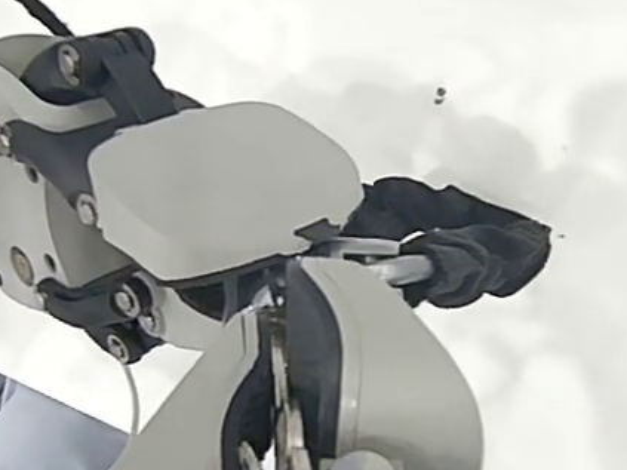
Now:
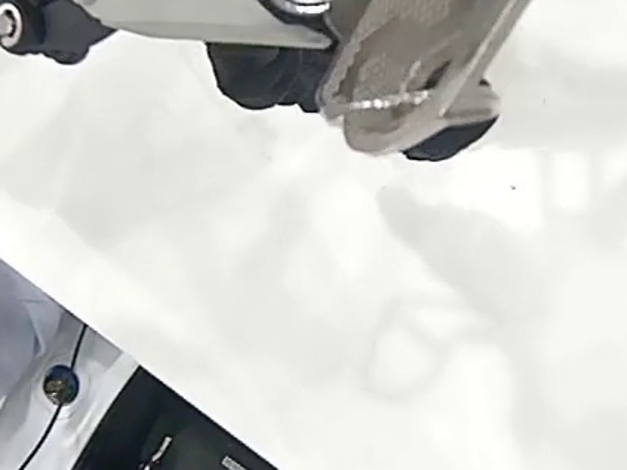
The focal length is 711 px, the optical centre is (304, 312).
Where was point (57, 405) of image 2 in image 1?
out of view
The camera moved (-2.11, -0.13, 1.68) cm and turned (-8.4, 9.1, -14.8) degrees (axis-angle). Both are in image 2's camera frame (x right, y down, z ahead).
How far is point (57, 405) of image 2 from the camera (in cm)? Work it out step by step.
Match in image 1: out of view, so can't triangulate
Depth ≈ 81.8 cm
